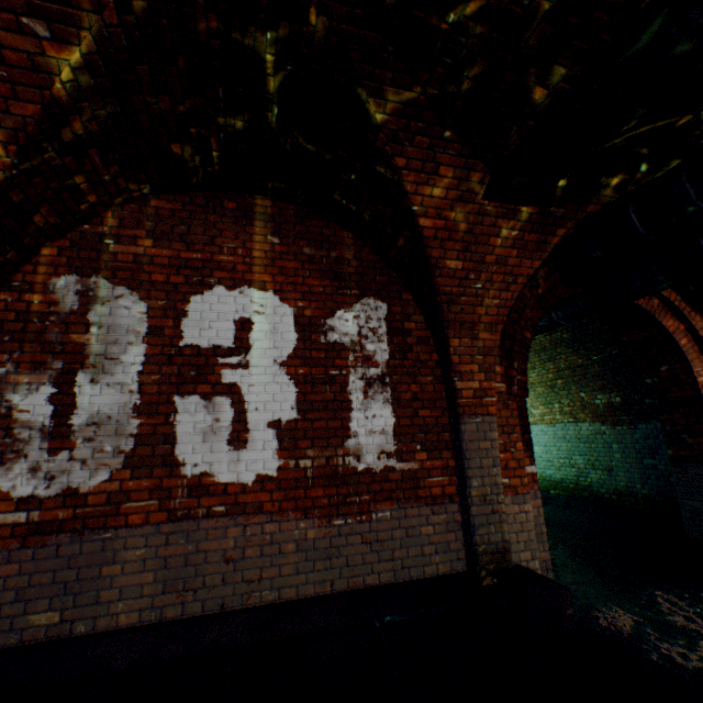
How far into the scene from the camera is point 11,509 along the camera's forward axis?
2764 millimetres

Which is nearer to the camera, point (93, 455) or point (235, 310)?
point (93, 455)

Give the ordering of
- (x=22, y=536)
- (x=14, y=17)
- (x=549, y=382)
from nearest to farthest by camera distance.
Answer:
(x=14, y=17) < (x=22, y=536) < (x=549, y=382)

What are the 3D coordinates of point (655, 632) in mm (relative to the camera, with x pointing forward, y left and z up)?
(3977, -3436, -3175)

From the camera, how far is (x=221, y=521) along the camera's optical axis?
10.3 feet

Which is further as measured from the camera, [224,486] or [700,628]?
[700,628]

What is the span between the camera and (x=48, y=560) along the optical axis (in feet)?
9.03

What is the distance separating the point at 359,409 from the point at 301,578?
164 centimetres

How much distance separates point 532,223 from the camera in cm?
371

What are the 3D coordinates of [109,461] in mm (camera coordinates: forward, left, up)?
(3010, 2074, -945)

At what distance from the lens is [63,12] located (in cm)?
210

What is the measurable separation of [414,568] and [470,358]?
224 cm

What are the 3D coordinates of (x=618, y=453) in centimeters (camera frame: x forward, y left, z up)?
(710, -540, -205)

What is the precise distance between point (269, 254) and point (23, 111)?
2057 millimetres

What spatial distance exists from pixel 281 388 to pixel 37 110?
8.97 feet

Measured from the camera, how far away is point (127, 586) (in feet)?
9.35

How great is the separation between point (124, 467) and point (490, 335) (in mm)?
3860

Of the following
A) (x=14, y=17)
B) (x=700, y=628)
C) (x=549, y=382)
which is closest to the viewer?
(x=14, y=17)

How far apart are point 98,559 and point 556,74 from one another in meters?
5.00

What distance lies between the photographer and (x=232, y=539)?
10.3 feet

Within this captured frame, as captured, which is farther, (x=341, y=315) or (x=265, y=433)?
(x=341, y=315)

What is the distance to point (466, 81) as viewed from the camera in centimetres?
257

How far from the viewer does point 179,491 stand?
3.10m
